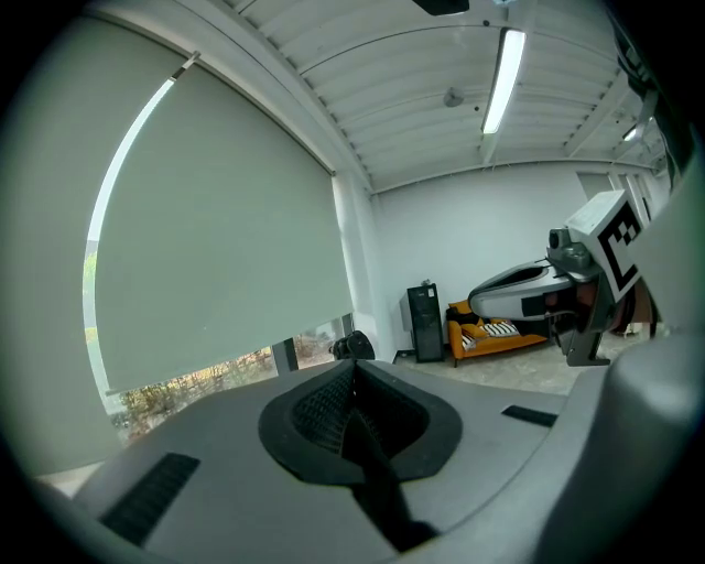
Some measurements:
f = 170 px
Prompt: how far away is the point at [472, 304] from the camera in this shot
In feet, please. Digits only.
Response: 0.5

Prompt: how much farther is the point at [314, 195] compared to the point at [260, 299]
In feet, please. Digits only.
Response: 2.4

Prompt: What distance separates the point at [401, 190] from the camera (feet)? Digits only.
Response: 9.5

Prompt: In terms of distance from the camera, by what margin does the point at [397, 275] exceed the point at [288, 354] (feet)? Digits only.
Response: 6.4

